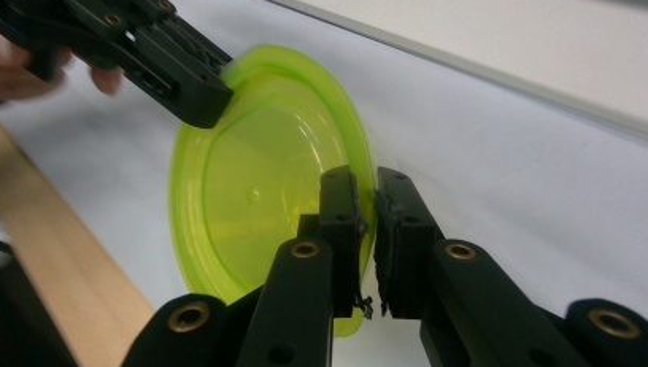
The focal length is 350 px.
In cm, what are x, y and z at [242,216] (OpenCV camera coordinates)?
(-3.8, 1.6, 16.3)

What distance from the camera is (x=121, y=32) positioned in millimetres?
134

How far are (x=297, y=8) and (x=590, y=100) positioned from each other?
0.223 m

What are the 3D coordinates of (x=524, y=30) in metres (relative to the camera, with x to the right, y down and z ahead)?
(0.130, -0.099, 0.219)

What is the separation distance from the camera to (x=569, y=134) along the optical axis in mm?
190

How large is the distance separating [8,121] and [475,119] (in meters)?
0.375

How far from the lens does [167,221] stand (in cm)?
21.5

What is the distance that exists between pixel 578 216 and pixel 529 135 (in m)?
0.052

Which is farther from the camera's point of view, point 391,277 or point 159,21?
point 159,21

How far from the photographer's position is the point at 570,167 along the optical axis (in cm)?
18.0

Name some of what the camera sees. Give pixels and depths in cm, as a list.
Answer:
- plate (262, 188): 15.8 cm

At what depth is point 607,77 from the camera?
7.51 inches

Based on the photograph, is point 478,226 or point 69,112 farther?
point 69,112

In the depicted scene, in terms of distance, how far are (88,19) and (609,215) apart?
241 mm

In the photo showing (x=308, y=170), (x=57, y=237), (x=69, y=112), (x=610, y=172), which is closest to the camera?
(x=308, y=170)

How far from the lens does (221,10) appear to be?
31.8 centimetres

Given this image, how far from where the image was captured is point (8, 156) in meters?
0.282

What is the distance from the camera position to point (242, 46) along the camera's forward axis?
0.286 m
